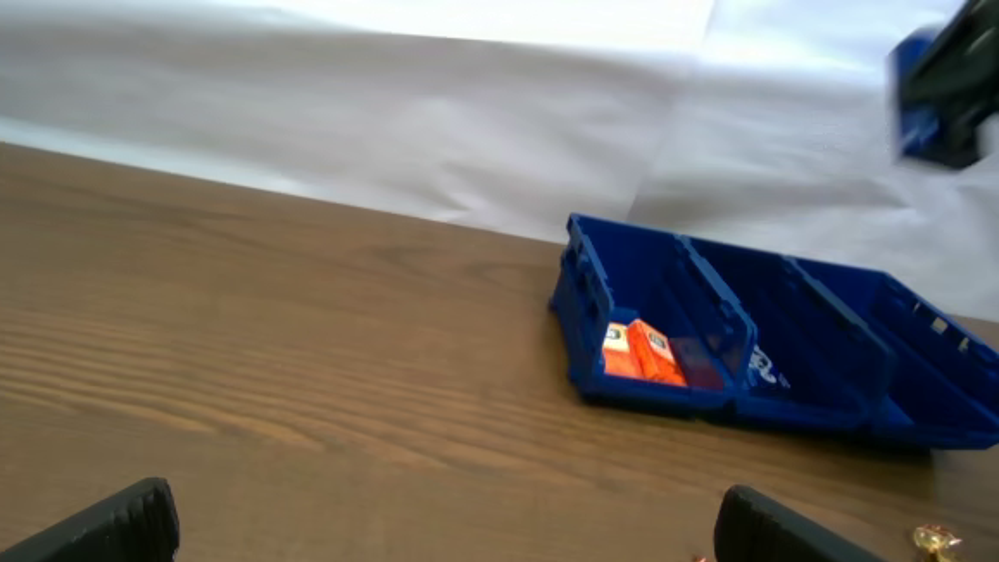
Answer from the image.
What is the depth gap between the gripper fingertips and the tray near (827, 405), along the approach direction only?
Approximately 11.0 inches.
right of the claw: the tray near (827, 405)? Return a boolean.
true
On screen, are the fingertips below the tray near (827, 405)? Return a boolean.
True.
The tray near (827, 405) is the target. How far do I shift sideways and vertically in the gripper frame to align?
10.6 inches right, then 6.7 inches down.
